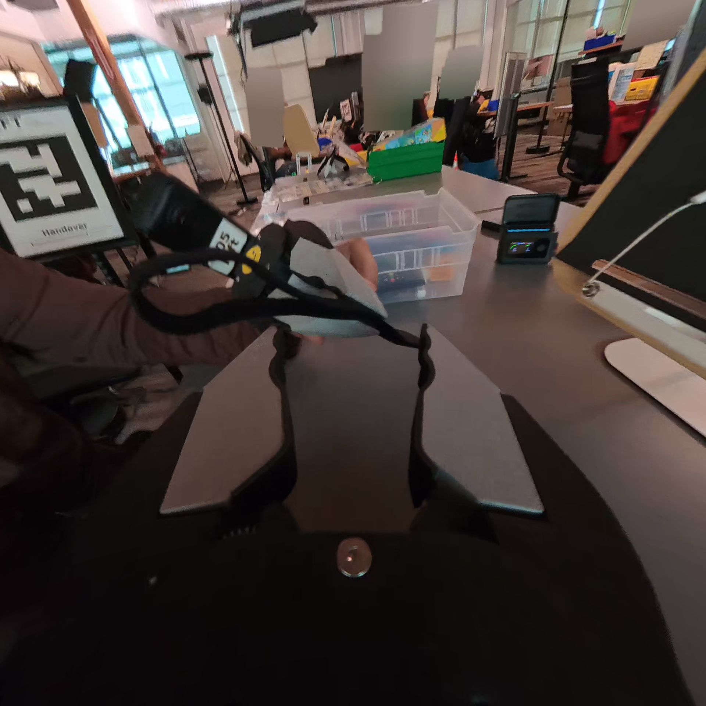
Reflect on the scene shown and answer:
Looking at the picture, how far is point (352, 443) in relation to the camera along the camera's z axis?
260mm

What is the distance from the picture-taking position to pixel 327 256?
197 mm

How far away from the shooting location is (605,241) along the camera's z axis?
244 mm

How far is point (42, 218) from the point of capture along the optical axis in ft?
2.029

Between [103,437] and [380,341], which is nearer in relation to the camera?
[380,341]

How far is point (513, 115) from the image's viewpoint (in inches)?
57.73

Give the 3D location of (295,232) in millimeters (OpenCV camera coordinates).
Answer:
(-44, -93, 229)

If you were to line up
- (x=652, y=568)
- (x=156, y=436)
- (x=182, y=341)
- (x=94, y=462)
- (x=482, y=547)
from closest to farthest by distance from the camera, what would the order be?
(x=482, y=547) < (x=156, y=436) < (x=652, y=568) < (x=182, y=341) < (x=94, y=462)

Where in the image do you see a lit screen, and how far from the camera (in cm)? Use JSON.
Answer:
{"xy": [521, 248], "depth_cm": 45.6}

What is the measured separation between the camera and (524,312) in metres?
0.372

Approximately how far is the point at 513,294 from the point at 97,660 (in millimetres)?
466

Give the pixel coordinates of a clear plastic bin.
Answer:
[401, 236]

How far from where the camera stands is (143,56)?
484.4 centimetres

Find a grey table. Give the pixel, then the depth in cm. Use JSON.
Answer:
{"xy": [516, 343], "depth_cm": 33.1}

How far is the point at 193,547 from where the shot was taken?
0.054 metres

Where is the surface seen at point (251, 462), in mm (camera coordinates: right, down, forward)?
(-24, 26, 69)

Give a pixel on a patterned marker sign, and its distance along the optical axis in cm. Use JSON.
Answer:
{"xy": [46, 179], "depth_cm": 61.2}

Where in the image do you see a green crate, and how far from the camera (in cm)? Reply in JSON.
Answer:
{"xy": [405, 160], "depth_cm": 111.7}

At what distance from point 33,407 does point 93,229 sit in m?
0.491

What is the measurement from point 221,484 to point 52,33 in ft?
23.384

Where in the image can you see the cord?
(214, 324)

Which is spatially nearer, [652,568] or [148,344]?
[652,568]

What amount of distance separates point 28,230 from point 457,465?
3.043 ft
